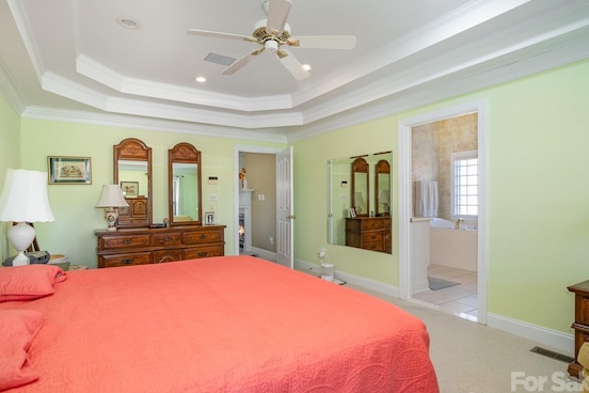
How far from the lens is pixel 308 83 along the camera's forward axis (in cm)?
431

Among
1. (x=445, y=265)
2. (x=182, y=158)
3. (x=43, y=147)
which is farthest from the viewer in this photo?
(x=445, y=265)

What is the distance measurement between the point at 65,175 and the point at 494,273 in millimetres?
5077

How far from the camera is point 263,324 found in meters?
1.41

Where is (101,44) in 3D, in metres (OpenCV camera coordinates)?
(-1.84, -1.44, 3.07)

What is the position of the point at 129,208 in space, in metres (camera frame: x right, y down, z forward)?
(-2.31, 0.17, 4.45)

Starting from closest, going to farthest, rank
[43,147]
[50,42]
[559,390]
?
[559,390] → [50,42] → [43,147]

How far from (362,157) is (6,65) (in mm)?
3928

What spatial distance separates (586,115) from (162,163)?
15.6 ft

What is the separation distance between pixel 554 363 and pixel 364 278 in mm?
2330

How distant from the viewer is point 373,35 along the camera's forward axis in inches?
122

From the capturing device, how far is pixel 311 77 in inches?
161

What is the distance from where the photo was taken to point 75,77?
344cm

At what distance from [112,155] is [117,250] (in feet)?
4.43

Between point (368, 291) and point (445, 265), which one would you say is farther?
point (445, 265)

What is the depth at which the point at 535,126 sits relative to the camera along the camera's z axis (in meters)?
2.94

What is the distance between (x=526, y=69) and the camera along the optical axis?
2.98 m

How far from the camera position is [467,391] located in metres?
2.12

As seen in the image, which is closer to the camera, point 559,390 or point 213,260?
point 559,390

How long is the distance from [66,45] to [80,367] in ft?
9.21

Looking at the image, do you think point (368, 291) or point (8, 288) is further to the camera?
point (368, 291)

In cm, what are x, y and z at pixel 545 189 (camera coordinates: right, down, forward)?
(212, -5, 288)

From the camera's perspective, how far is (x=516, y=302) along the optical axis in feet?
9.95
